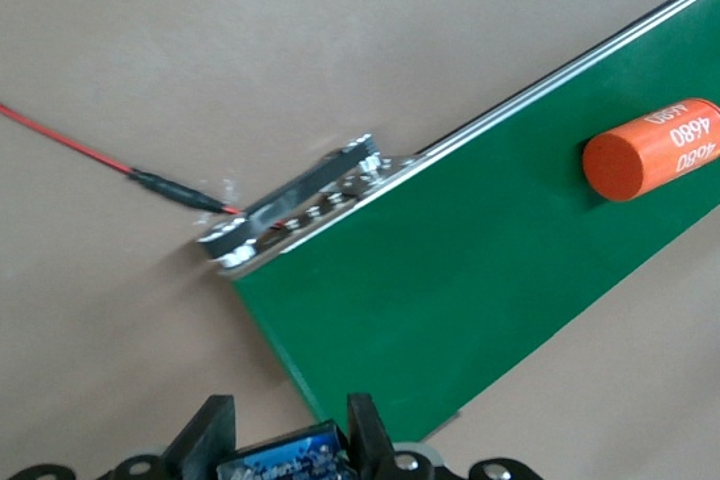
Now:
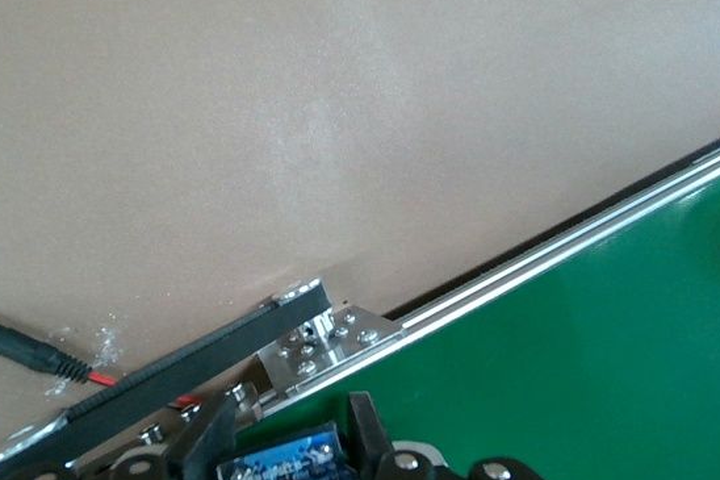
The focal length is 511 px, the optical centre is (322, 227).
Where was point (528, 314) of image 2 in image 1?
[497, 143]
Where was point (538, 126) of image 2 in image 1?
[497, 26]
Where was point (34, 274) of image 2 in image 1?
[180, 145]
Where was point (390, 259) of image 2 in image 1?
[403, 124]
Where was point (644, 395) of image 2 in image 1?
[564, 189]
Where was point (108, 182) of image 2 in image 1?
[219, 80]
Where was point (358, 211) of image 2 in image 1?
[380, 92]
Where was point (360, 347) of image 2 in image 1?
[402, 167]
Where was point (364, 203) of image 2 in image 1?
[384, 86]
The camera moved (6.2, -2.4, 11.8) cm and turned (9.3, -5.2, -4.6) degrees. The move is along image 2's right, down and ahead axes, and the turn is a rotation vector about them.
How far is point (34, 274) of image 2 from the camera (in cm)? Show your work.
In image 1: (180, 145)
Lens distortion: small
Corrected for the turn = (180, 145) rotated by (-9.3, 5.2, 4.6) degrees = (234, 221)
Shift in x = 234 - 34 = 200 px
Pixels from centre = 234 - 322 = -88 px
Depth = (focal length * move right - pixels from centre * move ahead) / shift = (511 * 6.2 - (-88) * 11.8) / 200 = (3168.2 - (-1038.4)) / 200 = 4206.6 / 200 = 21.0 cm
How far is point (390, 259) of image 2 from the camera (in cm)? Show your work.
In image 1: (403, 124)
Lens distortion: small
Corrected for the turn = (403, 124) rotated by (-9.3, 5.2, 4.6) degrees = (454, 216)
Shift in x = 454 - 390 = 64 px
Pixels from centre = 454 - 322 = 132 px
Depth = (focal length * move right - pixels from centre * move ahead) / shift = (511 * 6.2 - 132 * 11.8) / 64 = (3168.2 - 1557.6) / 64 = 1610.6 / 64 = 25.2 cm
